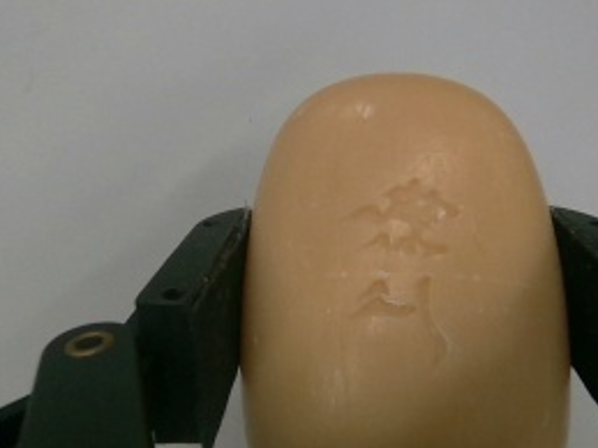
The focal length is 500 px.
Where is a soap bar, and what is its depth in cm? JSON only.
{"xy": [407, 340], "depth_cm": 7.0}
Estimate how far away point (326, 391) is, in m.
0.069
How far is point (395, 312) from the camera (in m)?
0.071
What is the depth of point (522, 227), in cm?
8.0
